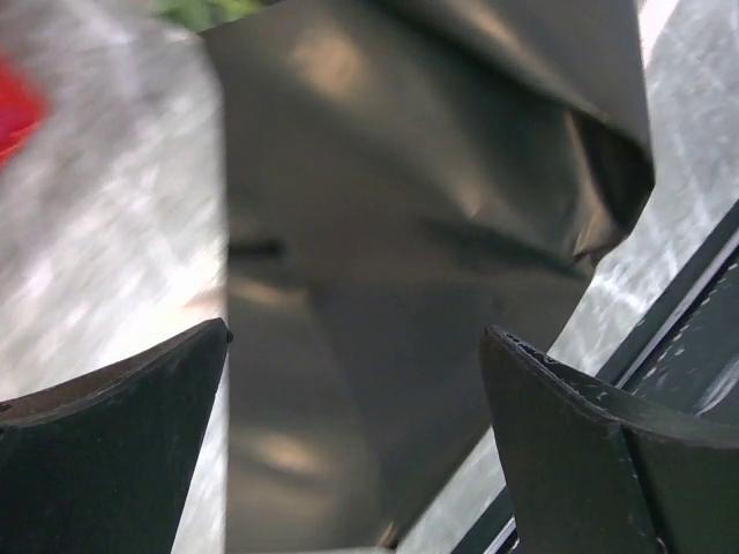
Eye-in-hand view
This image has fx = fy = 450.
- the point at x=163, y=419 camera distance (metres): 0.11
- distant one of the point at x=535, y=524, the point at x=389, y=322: point at x=389, y=322
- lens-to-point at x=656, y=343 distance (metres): 0.39
